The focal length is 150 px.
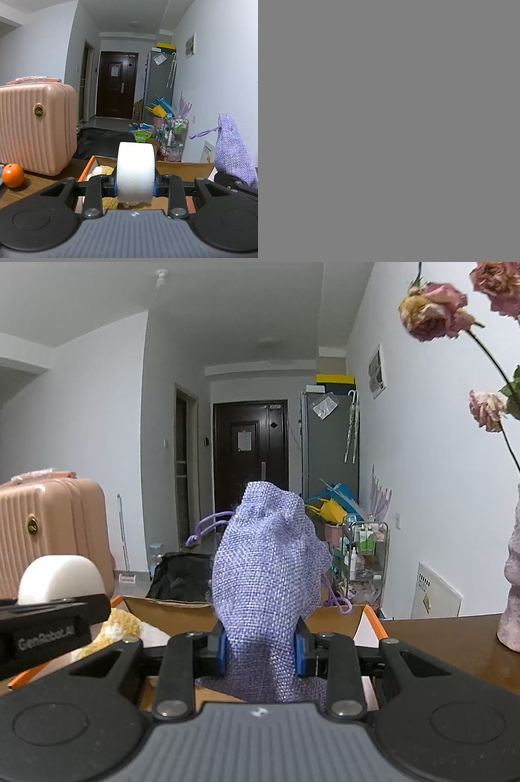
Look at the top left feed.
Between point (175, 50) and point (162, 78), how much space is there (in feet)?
2.275

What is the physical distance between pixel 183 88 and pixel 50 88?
7.235 feet

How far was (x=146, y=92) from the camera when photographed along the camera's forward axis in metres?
2.785

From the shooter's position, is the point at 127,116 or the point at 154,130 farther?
the point at 127,116

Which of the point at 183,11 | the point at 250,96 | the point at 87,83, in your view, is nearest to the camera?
the point at 250,96

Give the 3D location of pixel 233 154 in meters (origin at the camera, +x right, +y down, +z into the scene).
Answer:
(0.117, 0.028, 0.136)

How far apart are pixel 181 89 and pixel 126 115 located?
8.847ft

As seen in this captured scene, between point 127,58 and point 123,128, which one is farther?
point 127,58

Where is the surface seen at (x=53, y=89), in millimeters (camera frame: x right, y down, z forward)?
(-163, -86, 282)

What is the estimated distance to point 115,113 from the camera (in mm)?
4751

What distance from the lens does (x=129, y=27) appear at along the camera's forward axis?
3.411 m

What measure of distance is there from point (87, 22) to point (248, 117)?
11.557ft

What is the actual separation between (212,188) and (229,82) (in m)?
1.235

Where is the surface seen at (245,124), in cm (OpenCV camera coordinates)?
(77.0, -3.4, 76.2)

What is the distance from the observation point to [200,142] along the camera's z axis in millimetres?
1438

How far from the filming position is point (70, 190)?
0.258 feet

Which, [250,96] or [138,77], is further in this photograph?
[138,77]

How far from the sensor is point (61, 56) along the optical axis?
7.236ft

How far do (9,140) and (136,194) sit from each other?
1.244 ft

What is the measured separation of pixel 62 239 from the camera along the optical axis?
0.038 m

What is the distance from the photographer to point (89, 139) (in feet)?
3.859

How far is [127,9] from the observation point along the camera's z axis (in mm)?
2349

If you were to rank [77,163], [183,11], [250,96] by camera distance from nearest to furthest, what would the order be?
[77,163], [250,96], [183,11]
